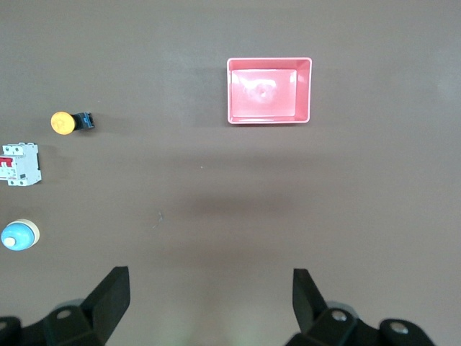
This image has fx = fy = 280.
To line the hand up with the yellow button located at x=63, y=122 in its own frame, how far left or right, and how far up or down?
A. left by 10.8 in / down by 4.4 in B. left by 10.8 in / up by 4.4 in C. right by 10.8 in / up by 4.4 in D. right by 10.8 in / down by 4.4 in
B
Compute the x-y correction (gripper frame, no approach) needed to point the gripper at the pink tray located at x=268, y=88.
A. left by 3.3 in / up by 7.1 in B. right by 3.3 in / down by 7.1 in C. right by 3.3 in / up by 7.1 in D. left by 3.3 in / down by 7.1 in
C
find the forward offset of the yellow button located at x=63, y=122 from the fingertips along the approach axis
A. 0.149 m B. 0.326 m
B
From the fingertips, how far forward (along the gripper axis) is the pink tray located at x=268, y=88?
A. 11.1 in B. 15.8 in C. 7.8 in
B
